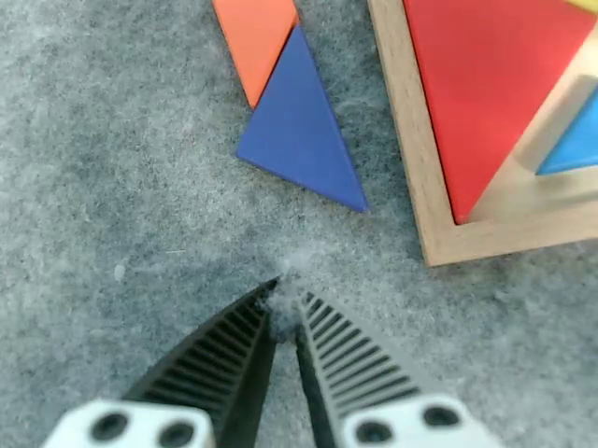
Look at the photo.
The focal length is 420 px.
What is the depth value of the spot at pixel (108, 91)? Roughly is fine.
Approx. 165 millimeters
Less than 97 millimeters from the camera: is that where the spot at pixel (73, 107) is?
Nope
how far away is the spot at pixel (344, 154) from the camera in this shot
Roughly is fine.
Approx. 128 millimeters
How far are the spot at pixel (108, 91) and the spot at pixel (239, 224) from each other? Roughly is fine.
Approx. 76 millimeters
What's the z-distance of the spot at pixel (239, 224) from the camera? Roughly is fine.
Approx. 147 millimeters
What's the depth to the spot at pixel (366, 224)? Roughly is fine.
Approx. 138 millimeters
